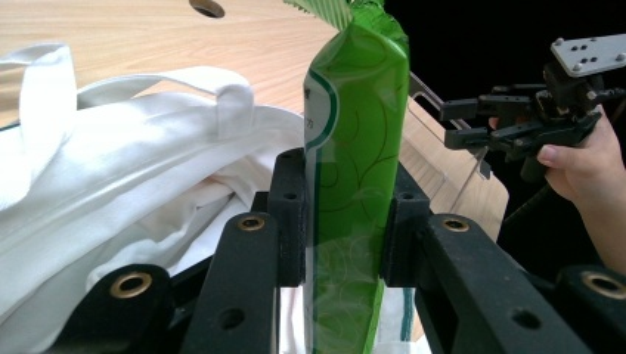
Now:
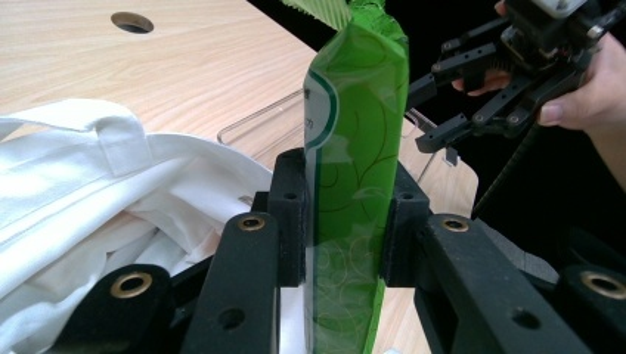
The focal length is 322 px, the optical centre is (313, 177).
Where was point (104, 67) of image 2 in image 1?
[183, 44]
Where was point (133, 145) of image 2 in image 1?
[241, 113]
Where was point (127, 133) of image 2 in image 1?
[240, 101]
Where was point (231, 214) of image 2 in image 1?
hidden
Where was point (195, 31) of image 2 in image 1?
[260, 22]
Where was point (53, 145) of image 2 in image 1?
[178, 104]
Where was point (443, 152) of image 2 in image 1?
[477, 164]
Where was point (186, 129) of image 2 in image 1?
hidden
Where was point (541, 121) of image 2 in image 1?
moved
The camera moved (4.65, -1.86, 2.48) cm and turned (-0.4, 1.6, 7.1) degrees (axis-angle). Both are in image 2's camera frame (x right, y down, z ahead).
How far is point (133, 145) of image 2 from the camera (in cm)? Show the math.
In image 1: (241, 113)
Lens distortion: small
Without the rotation = (241, 113) rotated by (0.4, -1.6, -7.1) degrees = (224, 120)
Shift in x = 224 − 133 = 91 px
Pixels from centre = 224 − 313 = -89 px
Depth = (focal length × move right − pixels from centre × move ahead) / shift = (322 × 4.65 − (-89) × 2.48) / 91 = (1497.3 − (-220.72)) / 91 = 1718.02 / 91 = 18.9 cm
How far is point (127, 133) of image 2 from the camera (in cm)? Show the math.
In image 1: (240, 101)
Lens distortion: small
Without the rotation = (240, 101) rotated by (0.4, -1.6, -7.1) degrees = (221, 108)
Shift in x = 221 − 127 = 94 px
Pixels from centre = 221 − 313 = -92 px
Depth = (focal length × move right − pixels from centre × move ahead) / shift = (322 × 4.65 − (-92) × 2.48) / 94 = (1497.3 − (-228.16)) / 94 = 1725.46 / 94 = 18.4 cm
